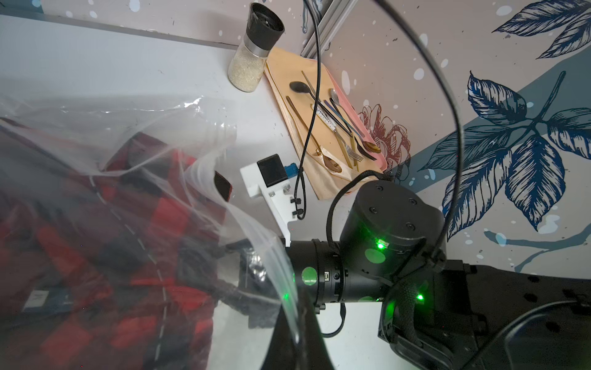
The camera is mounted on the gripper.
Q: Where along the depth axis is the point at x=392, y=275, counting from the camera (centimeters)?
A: 14.5 cm
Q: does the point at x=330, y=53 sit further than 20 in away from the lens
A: yes
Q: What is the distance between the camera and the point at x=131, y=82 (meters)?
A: 0.301 m
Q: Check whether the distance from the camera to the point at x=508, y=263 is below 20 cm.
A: no
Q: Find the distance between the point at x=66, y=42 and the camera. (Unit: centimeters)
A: 27.3 cm
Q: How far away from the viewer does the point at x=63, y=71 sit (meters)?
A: 0.256 m
